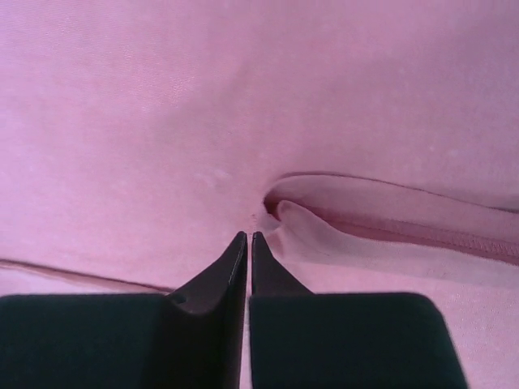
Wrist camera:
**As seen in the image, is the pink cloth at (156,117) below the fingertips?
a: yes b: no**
b

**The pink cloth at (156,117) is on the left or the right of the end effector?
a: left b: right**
a

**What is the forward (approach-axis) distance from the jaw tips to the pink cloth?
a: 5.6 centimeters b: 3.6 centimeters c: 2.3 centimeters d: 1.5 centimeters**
a

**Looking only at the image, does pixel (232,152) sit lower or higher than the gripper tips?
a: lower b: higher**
b

